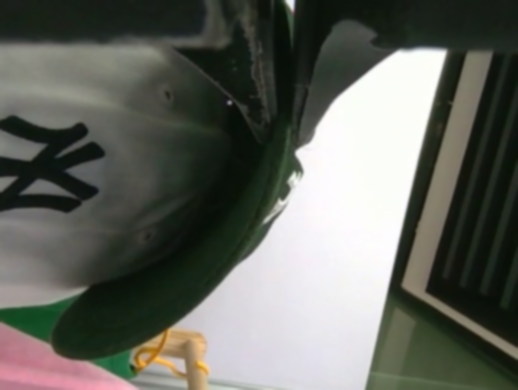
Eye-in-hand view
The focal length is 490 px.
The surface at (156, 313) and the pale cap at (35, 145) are 0.064 m apart.
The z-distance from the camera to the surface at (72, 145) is 0.157 m.
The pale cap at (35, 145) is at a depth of 0.151 m.
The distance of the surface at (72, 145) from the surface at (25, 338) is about 0.192 m.
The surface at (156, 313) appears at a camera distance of 0.154 m.
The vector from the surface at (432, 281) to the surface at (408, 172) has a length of 1.746 m.
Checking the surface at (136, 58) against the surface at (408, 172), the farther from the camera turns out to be the surface at (408, 172).
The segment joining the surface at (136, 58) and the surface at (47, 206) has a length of 0.056 m.
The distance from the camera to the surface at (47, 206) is 0.160 m.
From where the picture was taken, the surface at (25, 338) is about 0.298 m away.
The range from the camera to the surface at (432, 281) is 2.495 m.
